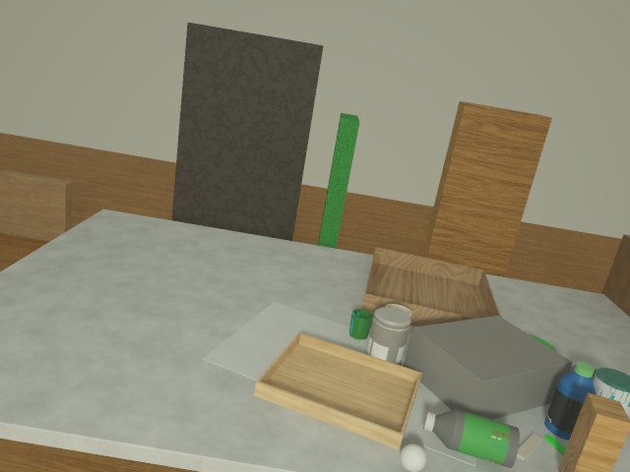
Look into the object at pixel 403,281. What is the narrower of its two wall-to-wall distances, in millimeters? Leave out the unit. 324
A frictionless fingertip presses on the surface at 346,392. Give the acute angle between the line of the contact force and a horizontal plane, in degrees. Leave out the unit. 90
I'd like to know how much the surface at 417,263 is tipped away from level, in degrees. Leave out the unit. 90
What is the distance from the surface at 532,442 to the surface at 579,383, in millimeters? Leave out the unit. 133
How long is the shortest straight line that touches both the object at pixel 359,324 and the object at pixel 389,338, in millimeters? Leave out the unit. 48
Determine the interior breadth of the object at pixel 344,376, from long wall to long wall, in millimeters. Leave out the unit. 196
